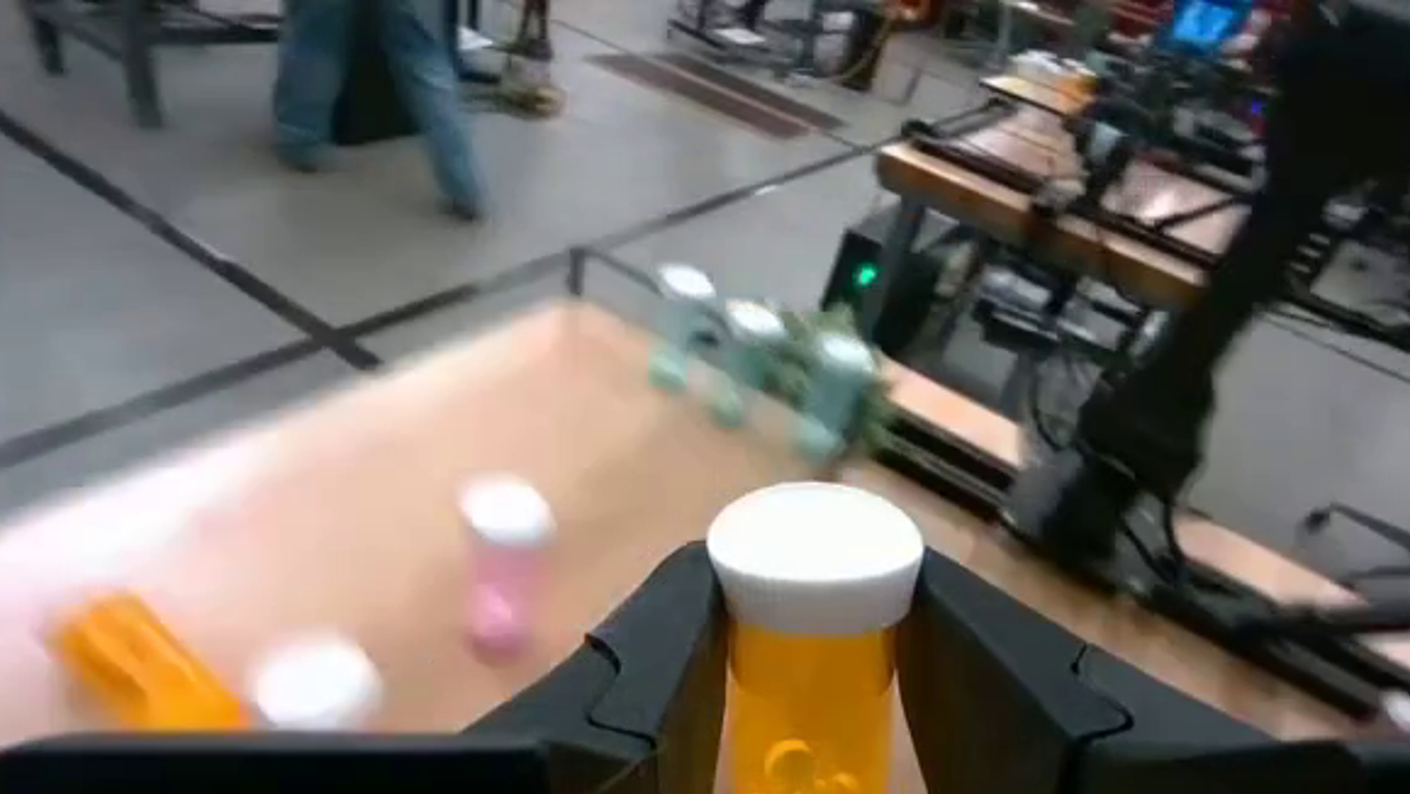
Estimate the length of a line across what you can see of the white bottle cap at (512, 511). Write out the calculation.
Actual size ≈ 2.7 cm
Edge pixels: (463, 511), (551, 511)
Size in pixels = 551 − 463 = 88 px
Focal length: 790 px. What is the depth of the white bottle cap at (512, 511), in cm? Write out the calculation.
Depth = focal length × actual size ÷ size in pixels = 790 × 2.7 ÷ 88 = 24.2 cm
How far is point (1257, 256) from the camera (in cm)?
48.5
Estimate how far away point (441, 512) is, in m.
0.32
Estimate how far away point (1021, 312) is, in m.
2.59
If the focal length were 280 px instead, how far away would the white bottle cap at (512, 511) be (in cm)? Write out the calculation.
Depth = focal length × actual size ÷ size in pixels = 280 × 2.7 ÷ 88 = 8.6 cm
